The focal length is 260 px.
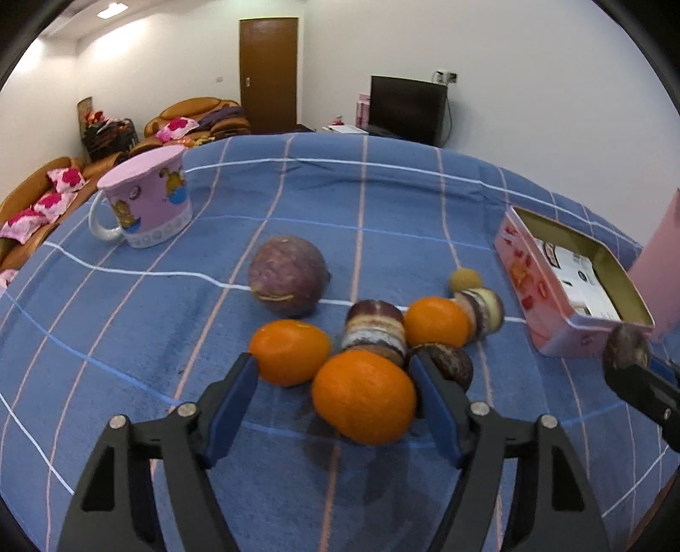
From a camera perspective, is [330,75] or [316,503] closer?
[316,503]

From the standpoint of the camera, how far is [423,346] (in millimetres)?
117

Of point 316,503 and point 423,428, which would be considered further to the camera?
point 423,428

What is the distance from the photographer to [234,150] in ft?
0.923

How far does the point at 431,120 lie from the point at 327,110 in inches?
79.58

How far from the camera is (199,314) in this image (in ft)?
0.522

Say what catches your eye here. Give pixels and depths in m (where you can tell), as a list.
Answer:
- blue checked cloth (128, 339): 0.136 m
- pink mug (147, 207): 0.190 m
- large orange (363, 397): 0.091 m
- tin (557, 314)
- small yellow-brown fruit (465, 279): 0.172 m
- purple round fruit (287, 276): 0.138 m

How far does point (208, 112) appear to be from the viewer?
256.9 cm

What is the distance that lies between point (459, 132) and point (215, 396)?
166.8 cm

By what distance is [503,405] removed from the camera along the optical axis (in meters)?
0.122

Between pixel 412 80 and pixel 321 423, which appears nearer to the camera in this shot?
pixel 321 423

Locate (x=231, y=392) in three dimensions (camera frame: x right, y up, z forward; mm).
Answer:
(-36, -37, 84)

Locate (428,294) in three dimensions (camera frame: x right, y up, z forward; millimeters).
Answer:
(71, -3, 185)

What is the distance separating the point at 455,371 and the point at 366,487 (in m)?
0.069

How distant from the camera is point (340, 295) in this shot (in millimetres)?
181

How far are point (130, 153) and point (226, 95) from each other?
1703mm

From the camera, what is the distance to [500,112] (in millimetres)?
880

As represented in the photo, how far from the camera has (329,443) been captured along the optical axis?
0.111 m
